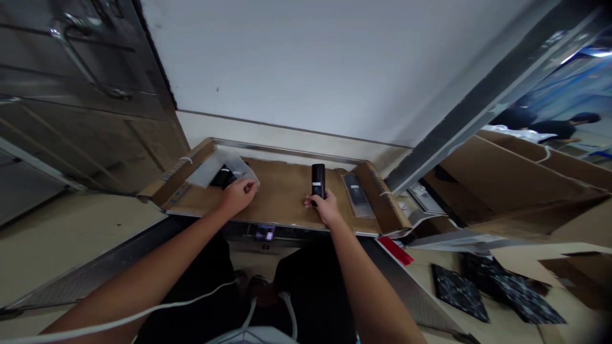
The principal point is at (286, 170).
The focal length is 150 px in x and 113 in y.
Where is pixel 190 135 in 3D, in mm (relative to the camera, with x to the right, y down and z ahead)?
(-353, -171, 555)

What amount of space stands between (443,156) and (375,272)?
41.0 cm

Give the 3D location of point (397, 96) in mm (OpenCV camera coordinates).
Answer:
(316, -278, 429)

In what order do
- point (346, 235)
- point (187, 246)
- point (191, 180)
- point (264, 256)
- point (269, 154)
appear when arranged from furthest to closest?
point (264, 256)
point (269, 154)
point (191, 180)
point (346, 235)
point (187, 246)

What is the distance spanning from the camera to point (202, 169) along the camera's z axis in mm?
494

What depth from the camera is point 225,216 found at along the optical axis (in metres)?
0.351

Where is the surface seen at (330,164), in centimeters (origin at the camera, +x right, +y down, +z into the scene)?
(18.7, -3.3, 64.2)

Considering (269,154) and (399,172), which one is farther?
(269,154)

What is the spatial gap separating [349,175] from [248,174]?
15.55 inches

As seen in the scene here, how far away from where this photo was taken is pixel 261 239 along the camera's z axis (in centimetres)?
60.2

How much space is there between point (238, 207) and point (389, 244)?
879mm

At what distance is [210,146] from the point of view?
540 millimetres

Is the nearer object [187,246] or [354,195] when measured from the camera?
[187,246]

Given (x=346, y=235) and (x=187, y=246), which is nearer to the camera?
(x=187, y=246)

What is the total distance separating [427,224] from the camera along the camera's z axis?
1.204 meters

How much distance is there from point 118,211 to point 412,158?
1.467 metres

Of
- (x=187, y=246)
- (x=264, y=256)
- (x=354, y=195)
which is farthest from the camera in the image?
(x=264, y=256)

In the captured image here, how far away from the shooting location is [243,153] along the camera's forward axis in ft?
1.977

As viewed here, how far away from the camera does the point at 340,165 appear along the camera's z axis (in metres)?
0.639

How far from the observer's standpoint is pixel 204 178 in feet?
1.550

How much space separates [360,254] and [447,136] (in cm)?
42.7

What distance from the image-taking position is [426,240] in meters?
1.052

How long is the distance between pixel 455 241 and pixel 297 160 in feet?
4.216
